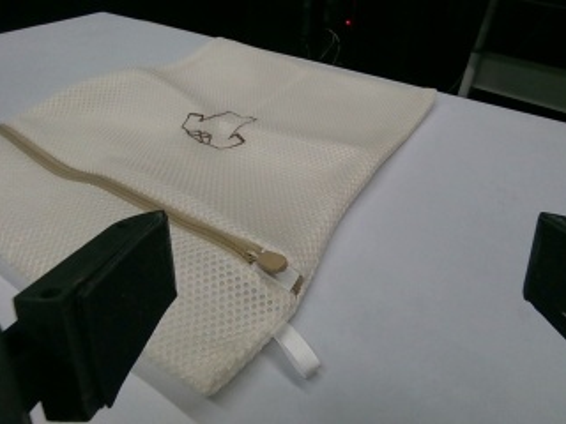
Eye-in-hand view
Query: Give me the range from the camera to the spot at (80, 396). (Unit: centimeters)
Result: 6.5
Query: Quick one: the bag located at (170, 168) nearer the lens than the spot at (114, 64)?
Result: Yes.
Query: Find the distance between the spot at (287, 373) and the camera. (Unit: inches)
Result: 6.9
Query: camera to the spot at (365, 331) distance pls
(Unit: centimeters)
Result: 19.2
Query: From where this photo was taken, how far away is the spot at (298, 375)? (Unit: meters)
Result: 0.175
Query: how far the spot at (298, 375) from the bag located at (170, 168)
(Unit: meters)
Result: 0.183
